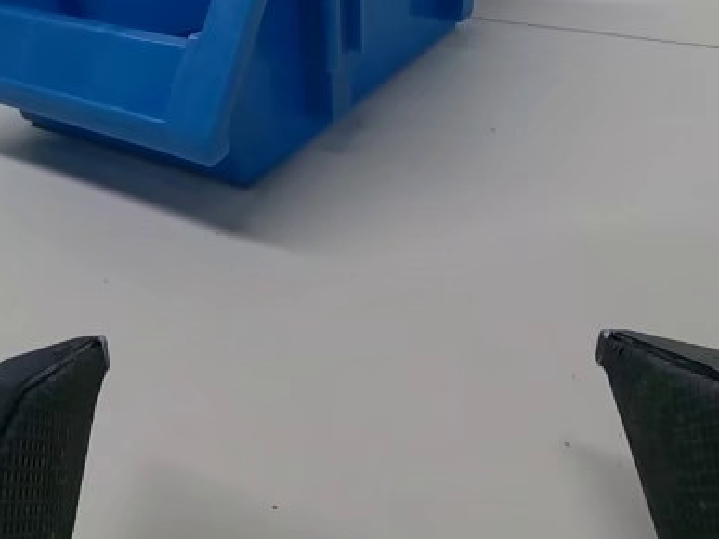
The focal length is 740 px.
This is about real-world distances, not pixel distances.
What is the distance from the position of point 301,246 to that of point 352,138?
5.3 cm

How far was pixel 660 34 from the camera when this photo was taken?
26.7 cm

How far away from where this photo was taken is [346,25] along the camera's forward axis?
0.198 metres

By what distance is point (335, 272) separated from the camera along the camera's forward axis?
0.558ft

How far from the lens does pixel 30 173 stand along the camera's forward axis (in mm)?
213

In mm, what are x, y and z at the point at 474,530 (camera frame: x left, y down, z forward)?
(-18, 41, 115)

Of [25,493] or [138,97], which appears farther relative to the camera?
[138,97]

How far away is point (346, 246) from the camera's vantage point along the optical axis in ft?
0.584

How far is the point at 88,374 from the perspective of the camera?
0.299 ft

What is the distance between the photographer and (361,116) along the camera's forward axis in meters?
0.229

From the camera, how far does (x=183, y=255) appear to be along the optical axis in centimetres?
17.9

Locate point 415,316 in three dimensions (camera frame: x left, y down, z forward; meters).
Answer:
(-0.011, 0.010, 0.156)

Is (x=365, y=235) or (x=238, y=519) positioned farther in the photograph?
(x=365, y=235)

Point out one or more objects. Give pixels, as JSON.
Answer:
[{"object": "bin", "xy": [197, 13]}]

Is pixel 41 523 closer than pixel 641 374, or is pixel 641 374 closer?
pixel 41 523

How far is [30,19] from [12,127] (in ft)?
0.194

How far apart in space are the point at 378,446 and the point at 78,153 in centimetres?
14.5
